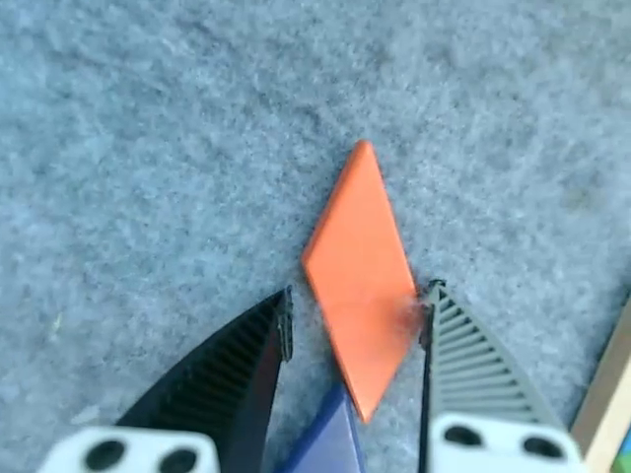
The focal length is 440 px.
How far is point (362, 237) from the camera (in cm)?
11.0
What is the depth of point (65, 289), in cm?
11.5
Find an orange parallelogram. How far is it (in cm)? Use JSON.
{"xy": [361, 277], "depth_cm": 11.2}
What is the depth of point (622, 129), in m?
0.119
